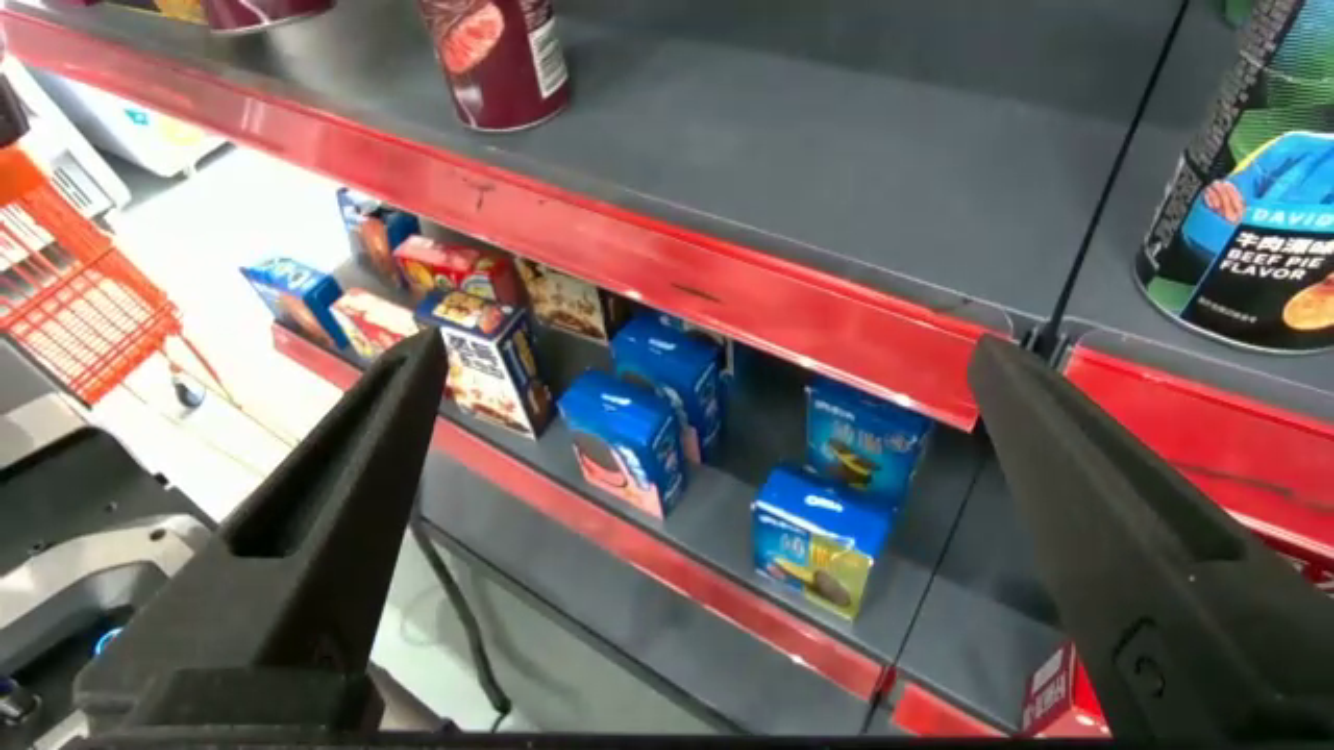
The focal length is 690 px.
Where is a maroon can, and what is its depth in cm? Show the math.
Position in the image: (492, 34)
Endpoints: (444, 70), (558, 43)
Size in pixels = sqrt((558 - 444)**2 + (70 - 43)**2) = 117 px
Physical size ~ 6.0 cm
Distance = focal length * physical size / size in pixels = 690 * 6.0 / 117 = 35.4 cm
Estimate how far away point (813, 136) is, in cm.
33.2
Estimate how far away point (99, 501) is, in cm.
37.2
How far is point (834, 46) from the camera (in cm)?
38.4
